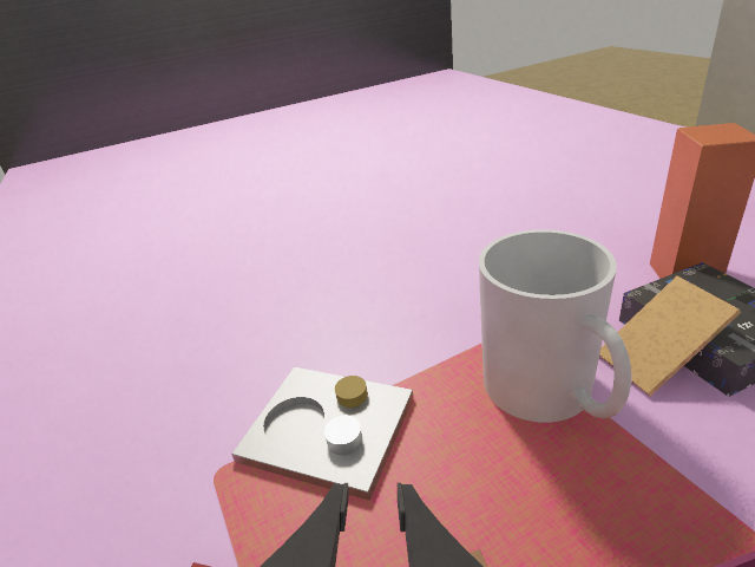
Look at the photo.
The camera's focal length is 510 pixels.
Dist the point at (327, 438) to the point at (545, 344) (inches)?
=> 6.6 inches
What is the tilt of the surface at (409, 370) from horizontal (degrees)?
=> 2 deg
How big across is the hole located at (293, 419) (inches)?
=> 1.9 inches
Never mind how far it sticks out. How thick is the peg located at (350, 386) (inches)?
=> 1.0 inches
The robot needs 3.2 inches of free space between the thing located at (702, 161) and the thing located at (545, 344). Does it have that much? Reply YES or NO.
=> YES
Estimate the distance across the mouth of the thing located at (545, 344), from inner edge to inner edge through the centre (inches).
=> 3.3 inches
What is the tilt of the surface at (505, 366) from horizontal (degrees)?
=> 88 deg
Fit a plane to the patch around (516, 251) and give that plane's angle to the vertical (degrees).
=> 1 deg
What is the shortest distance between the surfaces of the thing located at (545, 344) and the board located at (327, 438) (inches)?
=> 2.3 inches
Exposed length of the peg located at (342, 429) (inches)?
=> 0.5 inches
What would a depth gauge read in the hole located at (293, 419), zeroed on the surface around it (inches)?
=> 0.3 inches
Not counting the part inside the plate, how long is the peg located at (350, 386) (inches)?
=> 0.4 inches
